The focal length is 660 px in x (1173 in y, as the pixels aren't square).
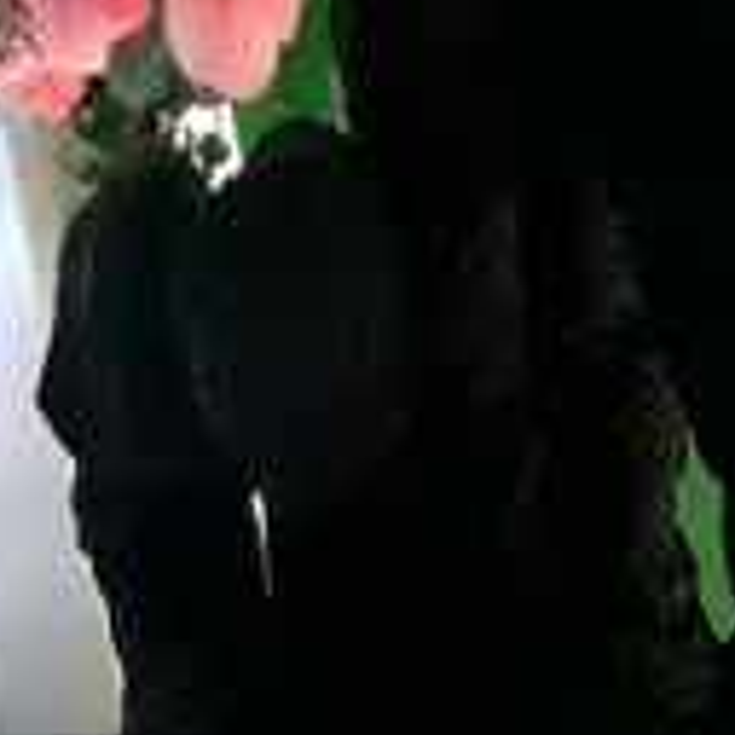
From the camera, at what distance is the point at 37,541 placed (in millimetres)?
3018

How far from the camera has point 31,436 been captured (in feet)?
9.585

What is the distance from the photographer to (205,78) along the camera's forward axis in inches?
8.82

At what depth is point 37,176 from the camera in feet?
9.249

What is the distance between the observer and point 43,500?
2971 millimetres
